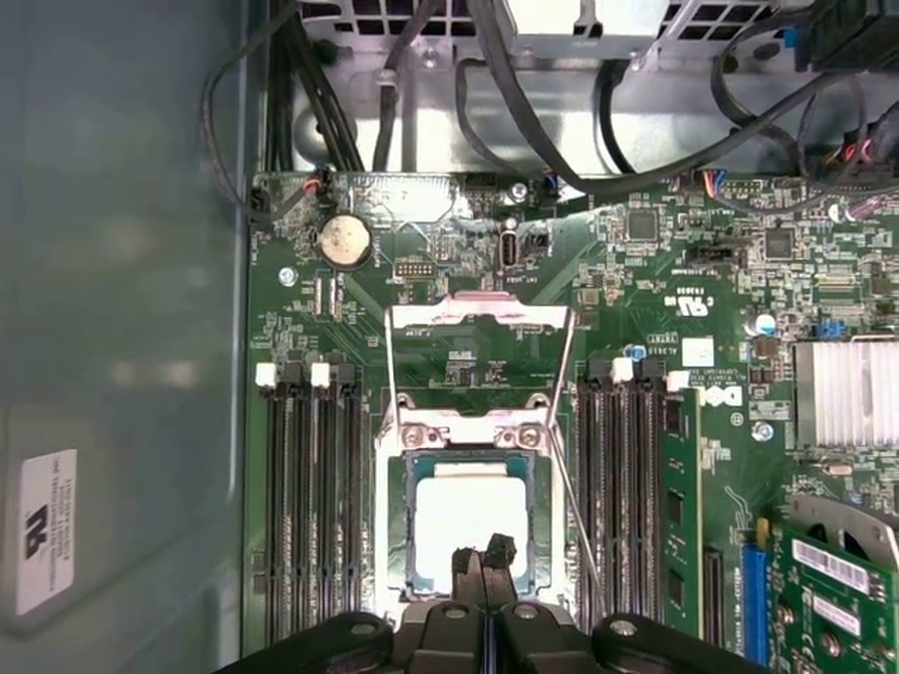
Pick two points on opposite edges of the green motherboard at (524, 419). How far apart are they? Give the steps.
Physical span ≈ 22.7 cm
Endpoints: (248, 414), (797, 425)
Span in the image = √((797 - 248)² + (425 - 414)²) = 549 px
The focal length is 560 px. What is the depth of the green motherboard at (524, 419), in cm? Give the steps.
Distance = focal length × physical span / span in the image = 560 × 22.7 / 549 = 23.2 cm
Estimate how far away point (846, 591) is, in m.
0.174
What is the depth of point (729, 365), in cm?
23.1
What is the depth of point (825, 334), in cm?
22.6
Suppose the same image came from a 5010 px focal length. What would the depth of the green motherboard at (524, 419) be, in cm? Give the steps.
Distance = focal length × physical span / span in the image = 5010 × 22.7 / 549 = 207.2 cm
